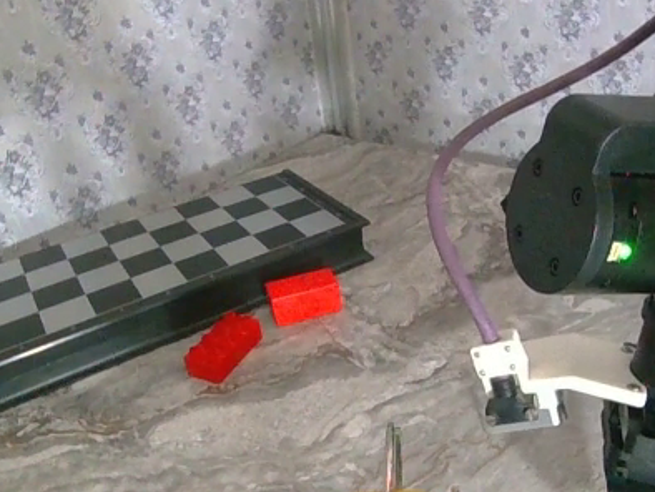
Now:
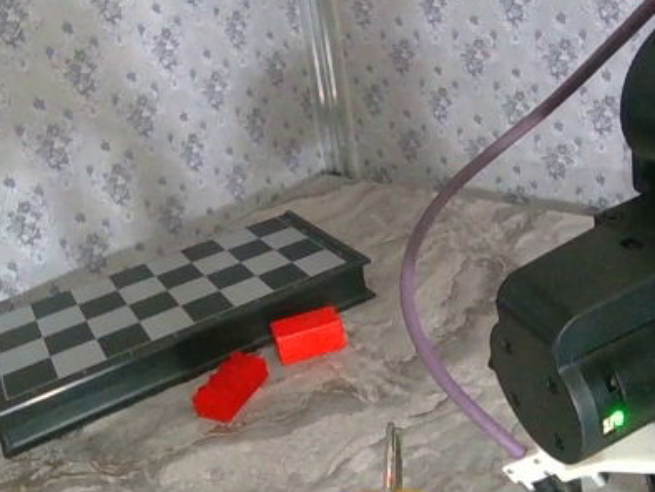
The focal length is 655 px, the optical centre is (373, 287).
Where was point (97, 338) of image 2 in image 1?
[87, 293]
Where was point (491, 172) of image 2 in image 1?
[495, 136]
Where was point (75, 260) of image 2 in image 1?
[66, 213]
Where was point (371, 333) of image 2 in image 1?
[368, 296]
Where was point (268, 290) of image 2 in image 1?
[264, 249]
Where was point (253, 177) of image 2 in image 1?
[250, 133]
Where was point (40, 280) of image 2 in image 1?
[29, 232]
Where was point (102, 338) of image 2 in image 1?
[92, 294]
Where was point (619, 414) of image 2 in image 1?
moved
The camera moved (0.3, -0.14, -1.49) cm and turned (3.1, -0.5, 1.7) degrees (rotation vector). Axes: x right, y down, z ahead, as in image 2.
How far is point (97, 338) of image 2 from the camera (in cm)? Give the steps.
Same point in image 1: (87, 293)
Lens distortion: small
Without the rotation = (87, 293) rotated by (-3.1, 0.5, -1.7) degrees = (94, 337)
Parallax in x = 94 - 97 = -3 px, too small to triangulate
Depth by eye: about 57.8 cm
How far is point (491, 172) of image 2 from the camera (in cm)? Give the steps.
Same point in image 1: (495, 136)
Lens distortion: small
Without the rotation = (495, 136) rotated by (-3.1, 0.5, -1.7) degrees = (496, 169)
Parallax in x = 496 - 491 = 5 px, too small to triangulate
Depth by eye: about 91.7 cm
